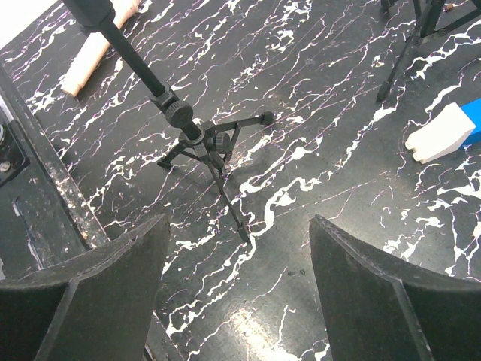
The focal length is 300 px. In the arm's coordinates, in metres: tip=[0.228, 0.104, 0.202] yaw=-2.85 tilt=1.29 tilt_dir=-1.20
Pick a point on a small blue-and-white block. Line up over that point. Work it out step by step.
Small blue-and-white block: at (445, 131)
Spot straight below the gripper: (285, 270)
Error right in the picture ≈ 0.171 m
Error up in the picture ≈ 0.123 m
Picture right, in the arm's axes = (cos(yaw), sin(yaw)) = (cos(-2.85), sin(-2.85)) = (-0.958, -0.287)
Picture up, in the arm's axes = (-sin(yaw), cos(yaw)) = (0.287, -0.958)
Move = error right * picture right + error up * picture up = 0.171 * (-0.958, -0.287) + 0.123 * (0.287, -0.958) = (-0.129, -0.167) m
Target = tip + move = (0.228, 0.104) + (-0.129, -0.167) = (0.099, -0.063) m
Length of the move = sqrt((-0.129)^2 + (-0.167)^2) = 0.211 m
Lined up before the move (within 0.02 m)? 0.211 >= 0.02, so no
